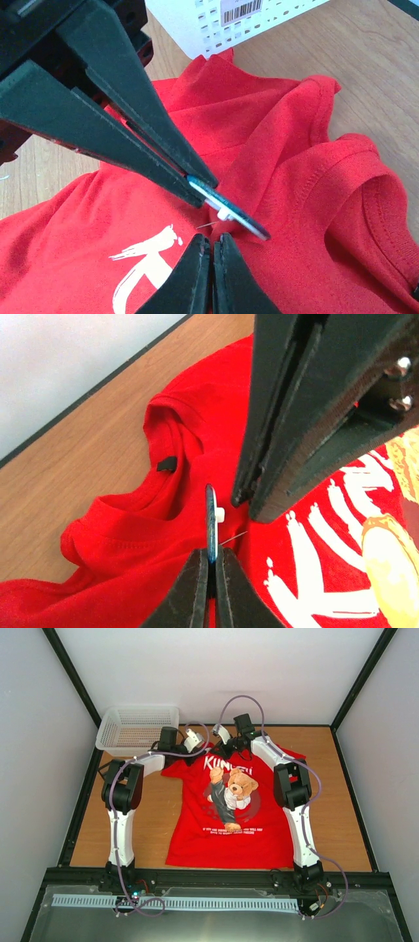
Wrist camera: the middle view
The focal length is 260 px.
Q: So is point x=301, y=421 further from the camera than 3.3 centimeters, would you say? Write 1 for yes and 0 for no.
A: 1
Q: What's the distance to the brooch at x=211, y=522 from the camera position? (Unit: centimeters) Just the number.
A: 9.1
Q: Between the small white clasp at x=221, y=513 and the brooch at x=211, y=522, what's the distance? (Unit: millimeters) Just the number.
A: 9
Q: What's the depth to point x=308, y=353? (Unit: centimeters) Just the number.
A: 6.9
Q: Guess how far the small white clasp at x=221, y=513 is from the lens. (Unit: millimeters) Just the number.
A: 99
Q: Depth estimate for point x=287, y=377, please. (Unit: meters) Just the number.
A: 0.077
